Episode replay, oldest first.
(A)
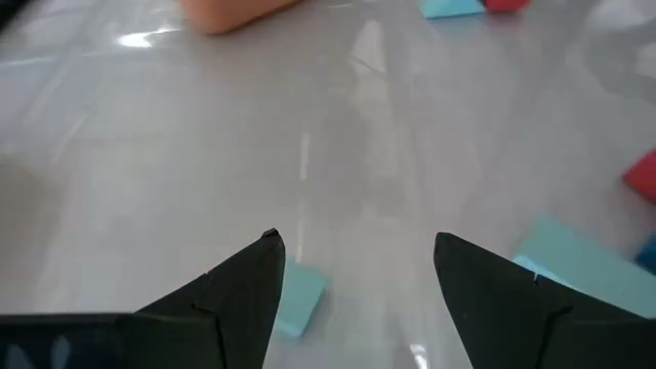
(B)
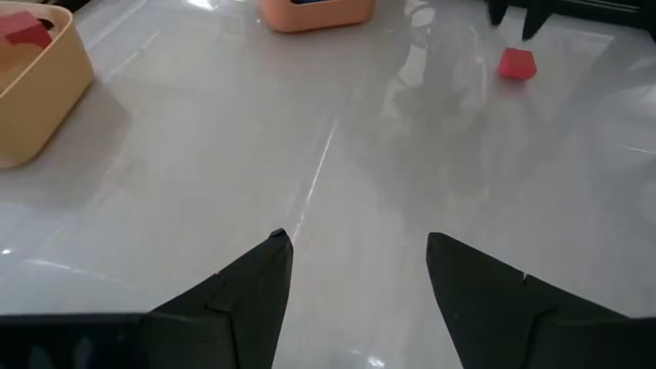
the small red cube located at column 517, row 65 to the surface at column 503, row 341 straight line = 14.8 inches
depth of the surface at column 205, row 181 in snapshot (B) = 10.7 inches
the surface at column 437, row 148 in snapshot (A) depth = 8.6 inches
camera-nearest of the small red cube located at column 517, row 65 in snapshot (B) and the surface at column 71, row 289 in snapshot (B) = The surface at column 71, row 289 in snapshot (B)
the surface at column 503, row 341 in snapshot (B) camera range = 2.7 inches
